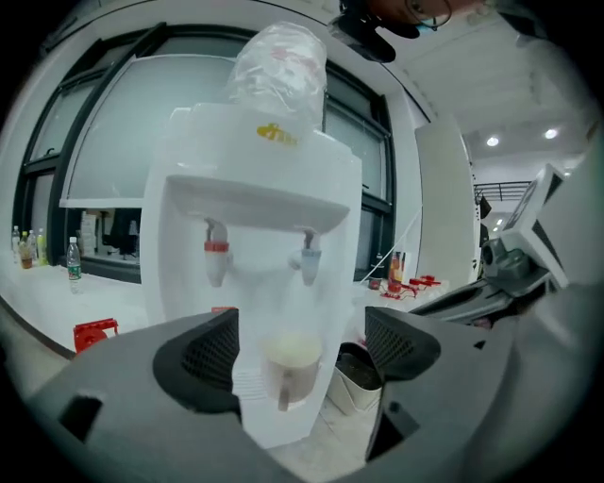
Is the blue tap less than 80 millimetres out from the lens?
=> No
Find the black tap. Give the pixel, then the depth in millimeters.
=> This image doesn't seem to have a black tap in it.
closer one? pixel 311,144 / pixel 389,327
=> Should be pixel 389,327.
